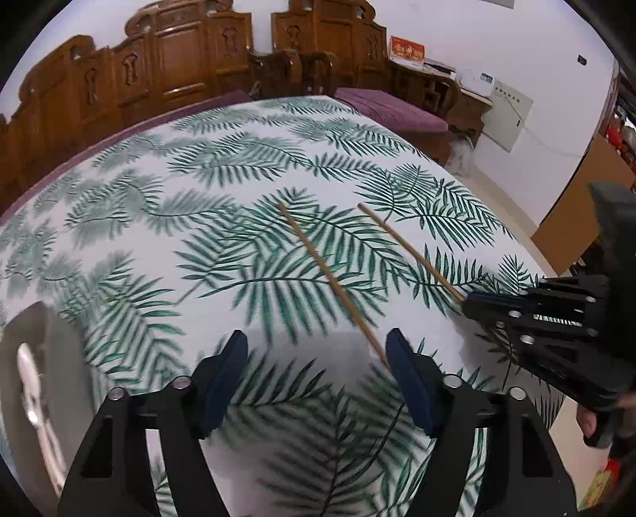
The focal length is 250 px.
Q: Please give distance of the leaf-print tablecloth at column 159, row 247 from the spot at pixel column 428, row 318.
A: 265 mm.
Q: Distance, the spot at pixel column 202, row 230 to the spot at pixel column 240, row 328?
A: 117 mm.
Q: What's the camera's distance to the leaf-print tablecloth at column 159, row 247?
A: 211 mm.
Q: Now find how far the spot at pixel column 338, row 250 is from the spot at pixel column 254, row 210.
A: 101 mm.
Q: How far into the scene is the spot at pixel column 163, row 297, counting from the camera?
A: 181 mm.
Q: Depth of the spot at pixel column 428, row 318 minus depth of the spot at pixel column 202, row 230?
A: -36 mm.
